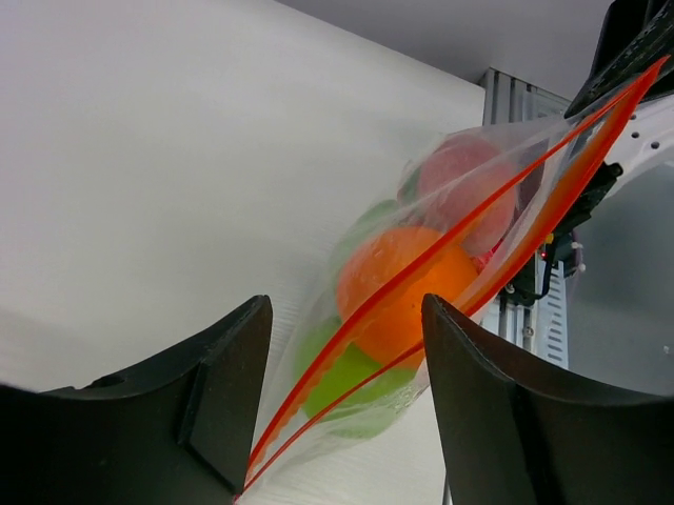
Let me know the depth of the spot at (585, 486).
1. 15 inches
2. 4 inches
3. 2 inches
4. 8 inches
3.
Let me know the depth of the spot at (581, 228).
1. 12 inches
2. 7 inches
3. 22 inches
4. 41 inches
3.
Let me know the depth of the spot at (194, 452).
3 inches.
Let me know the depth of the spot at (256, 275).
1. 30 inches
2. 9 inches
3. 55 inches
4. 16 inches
4.
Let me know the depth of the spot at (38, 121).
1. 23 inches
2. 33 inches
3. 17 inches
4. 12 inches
3.
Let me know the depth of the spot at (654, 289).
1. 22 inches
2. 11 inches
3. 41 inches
1.
